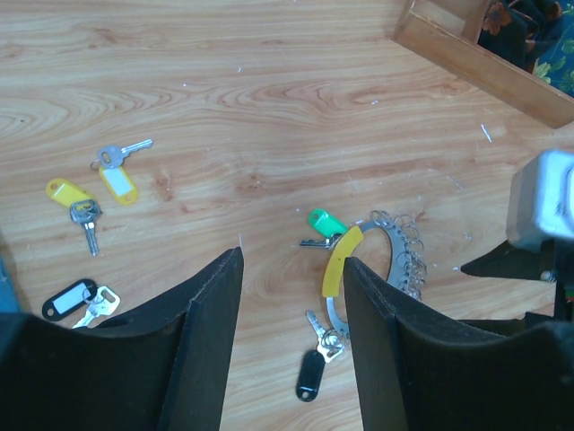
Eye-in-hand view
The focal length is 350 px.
Is the spot at pixel x=65, y=255 farther from the camera than the spot at pixel x=276, y=129?
A. Yes
B. No
B. No
Depth reading at the spot at pixel x=224, y=281?
A. 7.3 centimeters
B. 11.3 centimeters
C. 26.8 centimeters
D. 17.4 centimeters
B. 11.3 centimeters
Determine the distance from the spot at pixel x=499, y=200 to the spot at pixel x=39, y=392.
A. 84.9 centimeters
B. 49.0 centimeters
C. 28.2 centimeters
D. 147.3 centimeters
B. 49.0 centimeters
For this image, determine the depth of the spot at pixel x=96, y=267.
A. 12.2 centimeters
B. 32.5 centimeters
C. 7.5 centimeters
D. 20.0 centimeters
B. 32.5 centimeters
Estimate how far from the lens the spot at pixel x=39, y=392 is.
A. 16.2 centimeters
B. 3.8 centimeters
C. 6.1 centimeters
D. 10.0 centimeters
B. 3.8 centimeters
